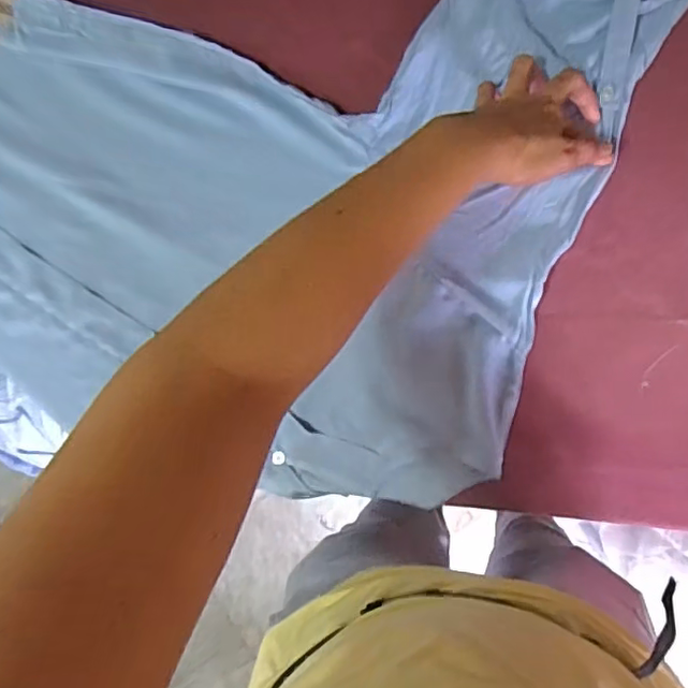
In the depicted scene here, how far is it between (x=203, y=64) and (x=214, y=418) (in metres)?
0.387

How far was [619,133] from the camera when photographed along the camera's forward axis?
0.490 meters

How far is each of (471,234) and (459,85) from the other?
4.88 inches

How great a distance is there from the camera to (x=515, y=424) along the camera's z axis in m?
0.529

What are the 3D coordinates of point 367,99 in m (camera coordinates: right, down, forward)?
(0.023, -0.213, 0.545)

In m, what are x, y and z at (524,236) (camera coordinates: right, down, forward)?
(0.154, -0.091, 0.513)

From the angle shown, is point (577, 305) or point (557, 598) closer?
point (557, 598)

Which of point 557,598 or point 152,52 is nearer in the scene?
point 557,598

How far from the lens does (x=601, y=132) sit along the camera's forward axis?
0.492 m

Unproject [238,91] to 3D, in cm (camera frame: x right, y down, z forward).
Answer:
(-8.6, -21.4, 54.4)

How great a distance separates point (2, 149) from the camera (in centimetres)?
59.2

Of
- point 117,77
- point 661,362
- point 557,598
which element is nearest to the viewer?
point 557,598

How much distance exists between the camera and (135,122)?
563mm

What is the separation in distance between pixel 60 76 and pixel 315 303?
1.270 feet

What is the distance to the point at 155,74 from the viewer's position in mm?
554

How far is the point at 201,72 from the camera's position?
549 mm

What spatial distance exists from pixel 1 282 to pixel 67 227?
8.6 cm

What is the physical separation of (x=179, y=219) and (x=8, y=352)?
0.211m

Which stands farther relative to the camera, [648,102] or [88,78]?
[88,78]

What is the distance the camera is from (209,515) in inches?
10.75

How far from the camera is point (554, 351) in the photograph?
51.8 centimetres

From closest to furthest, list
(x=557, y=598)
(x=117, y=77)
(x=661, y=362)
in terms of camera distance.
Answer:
(x=557, y=598) → (x=661, y=362) → (x=117, y=77)

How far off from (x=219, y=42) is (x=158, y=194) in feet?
0.460
